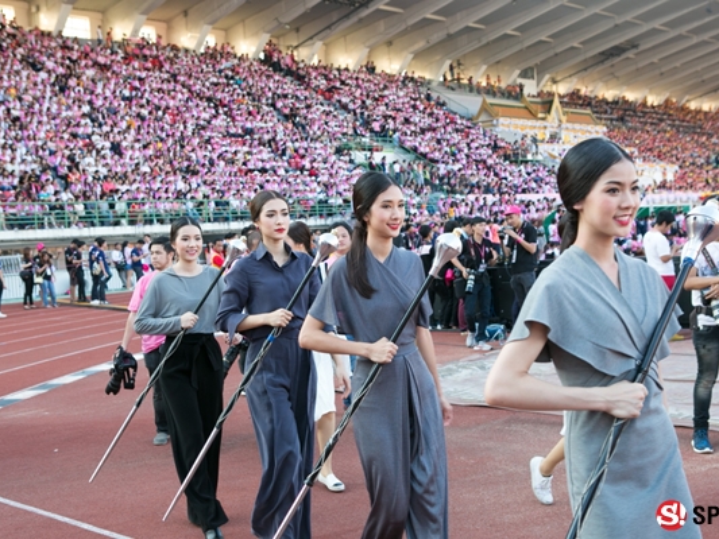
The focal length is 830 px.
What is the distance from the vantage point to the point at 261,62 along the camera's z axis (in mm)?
44619

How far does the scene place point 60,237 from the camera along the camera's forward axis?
24.2 metres

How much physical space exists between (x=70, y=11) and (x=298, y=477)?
3939 cm

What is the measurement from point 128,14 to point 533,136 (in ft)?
79.2

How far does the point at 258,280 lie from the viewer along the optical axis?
494 cm

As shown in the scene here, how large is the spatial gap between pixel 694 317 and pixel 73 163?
24.0 metres

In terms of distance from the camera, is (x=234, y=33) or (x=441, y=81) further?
(x=441, y=81)

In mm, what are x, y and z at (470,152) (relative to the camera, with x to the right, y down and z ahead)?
(5740, -6054, 42916)

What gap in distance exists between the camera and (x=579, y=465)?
226 cm

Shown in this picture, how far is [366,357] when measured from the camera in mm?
3586

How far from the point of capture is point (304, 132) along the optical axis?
37.6 m

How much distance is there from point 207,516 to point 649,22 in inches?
2204

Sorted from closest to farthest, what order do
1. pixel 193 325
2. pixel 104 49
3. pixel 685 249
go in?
1. pixel 685 249
2. pixel 193 325
3. pixel 104 49

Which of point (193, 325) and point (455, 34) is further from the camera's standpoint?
point (455, 34)

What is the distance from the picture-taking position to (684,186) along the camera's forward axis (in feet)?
169

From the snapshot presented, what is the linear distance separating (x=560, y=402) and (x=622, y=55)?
210 ft

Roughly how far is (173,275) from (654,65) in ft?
221

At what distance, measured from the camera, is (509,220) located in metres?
11.7

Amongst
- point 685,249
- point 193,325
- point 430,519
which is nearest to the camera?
point 685,249

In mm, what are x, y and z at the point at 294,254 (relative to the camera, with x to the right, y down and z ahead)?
(-392, -94, 5030)

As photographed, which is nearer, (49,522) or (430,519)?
(430,519)

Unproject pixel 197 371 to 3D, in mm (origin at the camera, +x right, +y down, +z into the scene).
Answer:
(-1034, 650, 5310)

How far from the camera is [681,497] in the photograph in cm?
220
